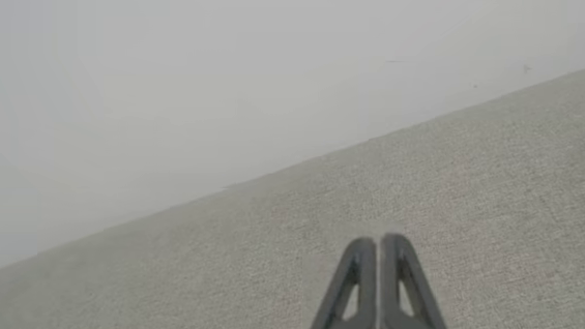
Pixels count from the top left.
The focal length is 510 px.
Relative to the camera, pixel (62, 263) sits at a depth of 523 mm.
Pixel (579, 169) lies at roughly 298 mm from the camera.
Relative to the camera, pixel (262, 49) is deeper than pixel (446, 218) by 332 mm.
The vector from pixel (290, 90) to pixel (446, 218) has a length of 388 mm.
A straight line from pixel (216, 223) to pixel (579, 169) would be 281 mm long.
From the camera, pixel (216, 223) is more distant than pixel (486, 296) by 193 mm.
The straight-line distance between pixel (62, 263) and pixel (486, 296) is 420 mm.
